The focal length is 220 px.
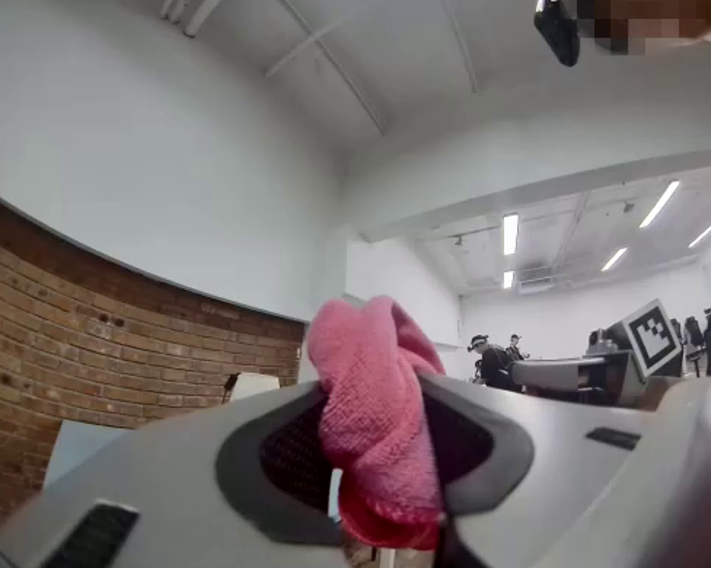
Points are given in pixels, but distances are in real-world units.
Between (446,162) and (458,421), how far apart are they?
1696 millimetres

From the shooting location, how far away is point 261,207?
1.20 m

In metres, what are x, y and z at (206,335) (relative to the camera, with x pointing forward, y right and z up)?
(0.981, -0.747, -0.268)

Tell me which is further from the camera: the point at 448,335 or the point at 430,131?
the point at 448,335

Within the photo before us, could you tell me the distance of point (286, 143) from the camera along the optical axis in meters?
1.39

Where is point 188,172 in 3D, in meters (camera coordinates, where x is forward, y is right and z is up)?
(0.839, -0.812, 0.522)

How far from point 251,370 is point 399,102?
92.74 inches

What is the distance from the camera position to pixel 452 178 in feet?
4.28

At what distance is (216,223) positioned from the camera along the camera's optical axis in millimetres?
965

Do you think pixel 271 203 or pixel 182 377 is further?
pixel 271 203

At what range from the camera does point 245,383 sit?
0.67 m

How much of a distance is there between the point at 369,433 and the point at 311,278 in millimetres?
1447

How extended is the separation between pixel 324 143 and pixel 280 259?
1.25 meters

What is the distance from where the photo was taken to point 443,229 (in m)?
3.13

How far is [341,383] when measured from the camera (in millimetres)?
84

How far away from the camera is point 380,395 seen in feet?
0.25

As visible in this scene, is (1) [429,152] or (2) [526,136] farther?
(1) [429,152]
